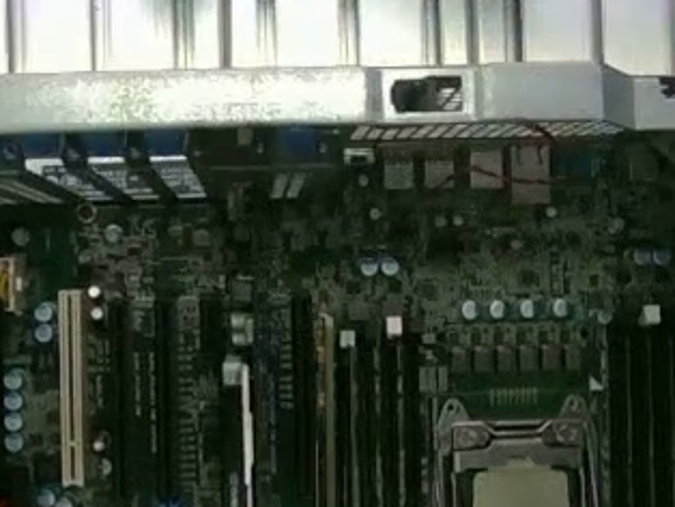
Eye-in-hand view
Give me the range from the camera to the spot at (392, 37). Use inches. Roughly 16.3 in.
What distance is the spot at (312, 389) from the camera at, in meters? I'd say 0.383 m.
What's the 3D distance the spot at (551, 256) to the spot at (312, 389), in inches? approx 4.9 in
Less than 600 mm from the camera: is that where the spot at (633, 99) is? yes
